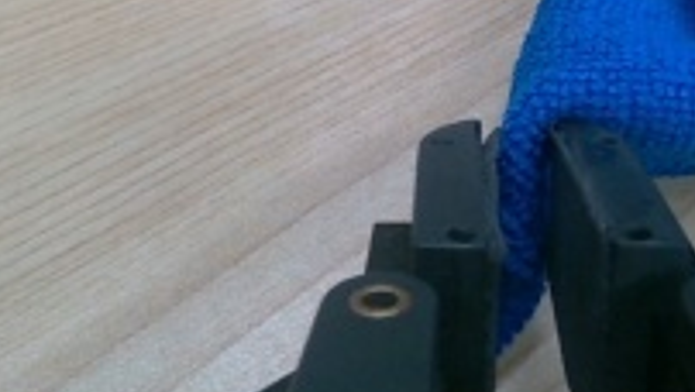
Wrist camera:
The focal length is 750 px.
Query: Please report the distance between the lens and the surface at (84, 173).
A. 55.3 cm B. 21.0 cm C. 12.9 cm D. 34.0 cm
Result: C.
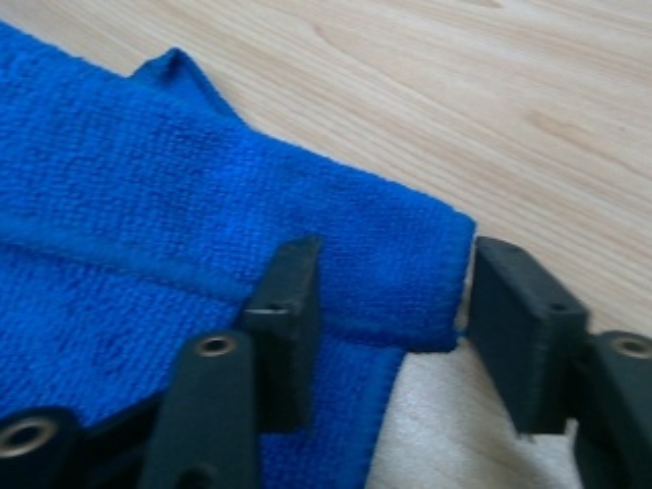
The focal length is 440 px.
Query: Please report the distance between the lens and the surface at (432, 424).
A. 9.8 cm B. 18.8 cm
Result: A.
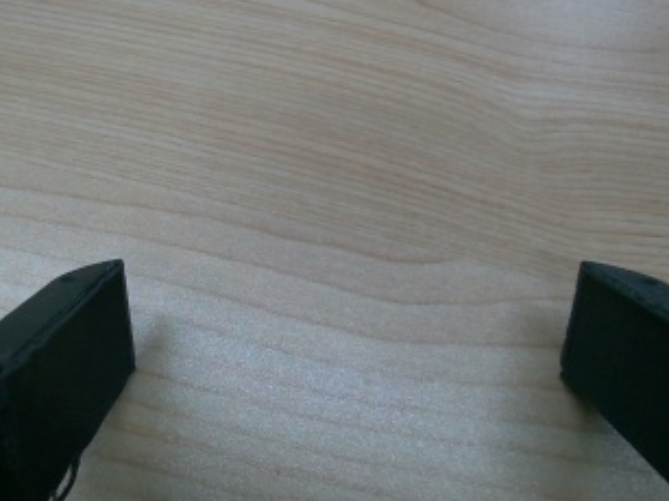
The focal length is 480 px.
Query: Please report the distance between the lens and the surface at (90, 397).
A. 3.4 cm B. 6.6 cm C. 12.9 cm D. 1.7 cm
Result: B.
